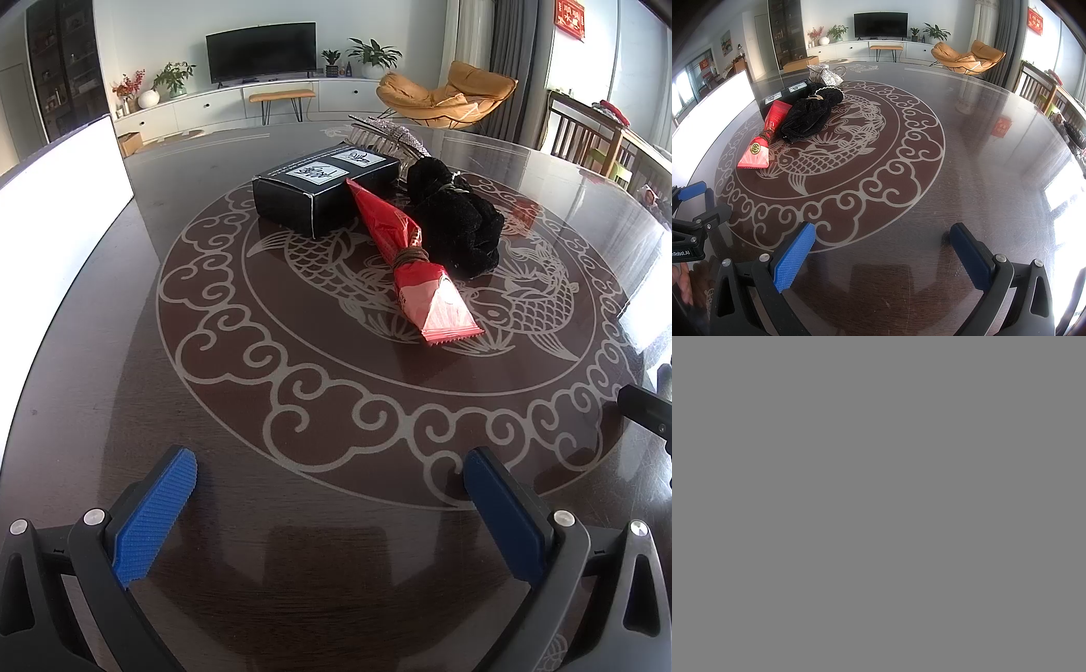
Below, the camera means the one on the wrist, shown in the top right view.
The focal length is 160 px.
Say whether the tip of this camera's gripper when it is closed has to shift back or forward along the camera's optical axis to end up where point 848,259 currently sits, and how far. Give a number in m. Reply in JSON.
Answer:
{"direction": "back", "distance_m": 0.028}

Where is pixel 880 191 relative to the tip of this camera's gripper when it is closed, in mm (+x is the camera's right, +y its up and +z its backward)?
(-2, 25, -5)

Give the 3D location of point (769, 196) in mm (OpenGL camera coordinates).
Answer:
(-111, -18, -130)

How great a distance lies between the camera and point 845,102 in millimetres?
232

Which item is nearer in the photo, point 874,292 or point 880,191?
point 874,292

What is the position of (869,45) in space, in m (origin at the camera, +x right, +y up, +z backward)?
(-0.192, 2.130, -1.924)

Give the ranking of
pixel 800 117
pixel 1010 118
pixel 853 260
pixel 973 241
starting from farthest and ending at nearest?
1. pixel 1010 118
2. pixel 800 117
3. pixel 853 260
4. pixel 973 241

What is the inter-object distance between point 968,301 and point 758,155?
244 mm

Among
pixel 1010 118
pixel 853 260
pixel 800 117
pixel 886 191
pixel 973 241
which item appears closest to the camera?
pixel 973 241

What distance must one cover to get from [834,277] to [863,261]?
0.081ft

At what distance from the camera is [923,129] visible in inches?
7.33

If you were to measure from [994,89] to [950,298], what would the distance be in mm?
530

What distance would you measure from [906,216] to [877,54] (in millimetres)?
2780

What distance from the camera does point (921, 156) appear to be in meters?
0.158

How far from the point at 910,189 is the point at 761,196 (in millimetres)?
147

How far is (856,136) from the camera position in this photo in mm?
177

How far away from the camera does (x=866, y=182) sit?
0.140 meters

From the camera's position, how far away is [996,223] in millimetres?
112

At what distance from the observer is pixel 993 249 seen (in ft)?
0.324

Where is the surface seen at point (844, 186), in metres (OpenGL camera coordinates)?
(-0.032, -0.007, -0.137)

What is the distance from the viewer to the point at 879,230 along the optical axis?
0.114 m

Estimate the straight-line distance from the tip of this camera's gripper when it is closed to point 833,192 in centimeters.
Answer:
4.8

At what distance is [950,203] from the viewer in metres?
0.126

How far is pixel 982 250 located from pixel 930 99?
24.3cm

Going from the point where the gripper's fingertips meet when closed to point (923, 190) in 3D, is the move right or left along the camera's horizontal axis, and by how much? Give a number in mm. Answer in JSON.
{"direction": "right", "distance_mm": 35}

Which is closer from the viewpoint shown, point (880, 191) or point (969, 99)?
point (880, 191)

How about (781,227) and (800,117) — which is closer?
(781,227)
